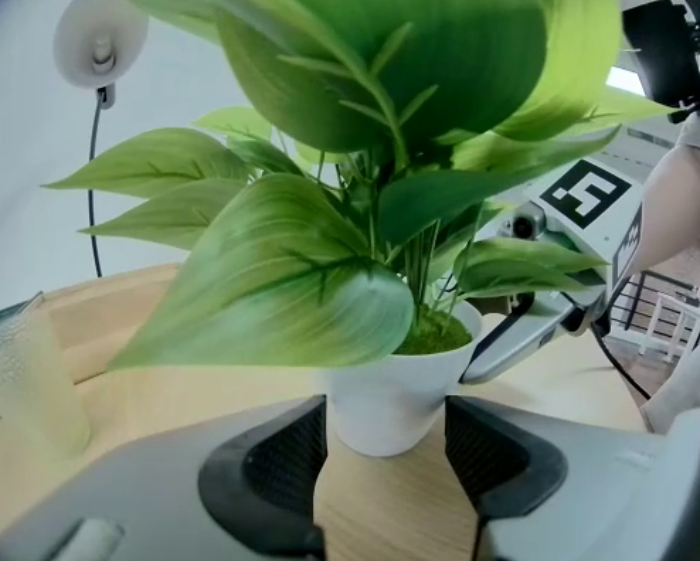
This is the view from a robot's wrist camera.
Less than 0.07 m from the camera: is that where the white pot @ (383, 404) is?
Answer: No
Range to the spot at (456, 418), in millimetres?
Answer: Approximately 68 mm
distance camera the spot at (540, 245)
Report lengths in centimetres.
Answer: Approximately 8.1 cm
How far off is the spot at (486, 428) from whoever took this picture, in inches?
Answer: Approximately 1.9 in
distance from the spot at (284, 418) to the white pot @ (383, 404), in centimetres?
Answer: Approximately 4.7 cm
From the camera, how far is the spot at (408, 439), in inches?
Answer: Approximately 4.1 in
